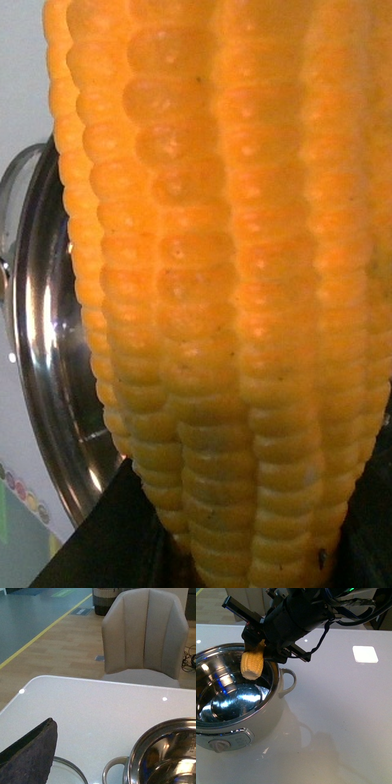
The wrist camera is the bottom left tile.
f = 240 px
Question: need to line the fingers up with the dark felt-like slab seen at (x=6, y=774), which way, left or right?
Answer: Left

